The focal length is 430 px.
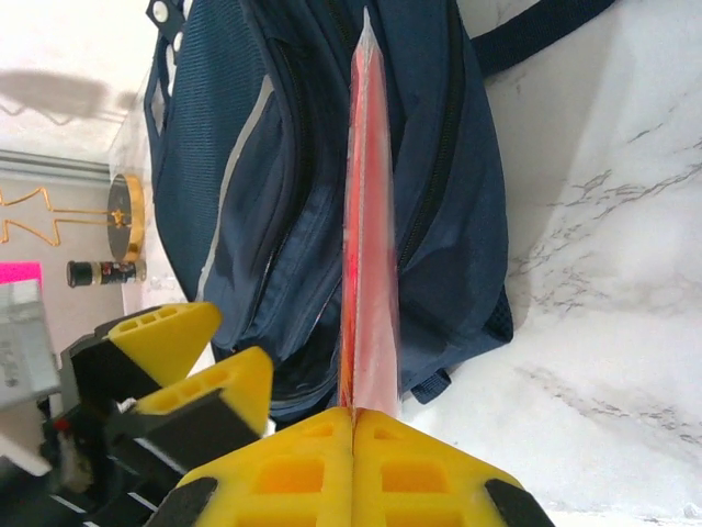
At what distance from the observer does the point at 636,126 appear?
0.639ft

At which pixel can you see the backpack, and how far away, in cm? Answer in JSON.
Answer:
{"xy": [241, 165], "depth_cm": 22.8}

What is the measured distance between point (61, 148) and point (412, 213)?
884mm

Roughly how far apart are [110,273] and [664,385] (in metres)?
0.696

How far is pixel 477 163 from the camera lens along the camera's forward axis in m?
0.206

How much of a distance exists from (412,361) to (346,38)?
0.532 ft

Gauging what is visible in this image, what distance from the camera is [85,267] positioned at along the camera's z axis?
2.111ft

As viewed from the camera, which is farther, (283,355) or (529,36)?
(283,355)

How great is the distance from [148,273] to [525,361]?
622mm

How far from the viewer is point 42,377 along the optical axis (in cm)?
17.8

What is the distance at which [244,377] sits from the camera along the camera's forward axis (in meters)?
0.199

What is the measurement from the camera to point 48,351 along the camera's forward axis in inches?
7.04

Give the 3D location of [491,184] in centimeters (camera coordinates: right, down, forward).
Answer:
(6.9, -4.0, 21.0)

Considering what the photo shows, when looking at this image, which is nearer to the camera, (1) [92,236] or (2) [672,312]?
(2) [672,312]

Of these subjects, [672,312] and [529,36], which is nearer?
[672,312]

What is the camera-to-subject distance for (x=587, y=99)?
0.690 feet

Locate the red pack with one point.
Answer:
(369, 220)

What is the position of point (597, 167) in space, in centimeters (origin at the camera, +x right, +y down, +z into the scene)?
(11.9, -4.8, 20.7)

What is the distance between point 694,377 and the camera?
18.0 centimetres
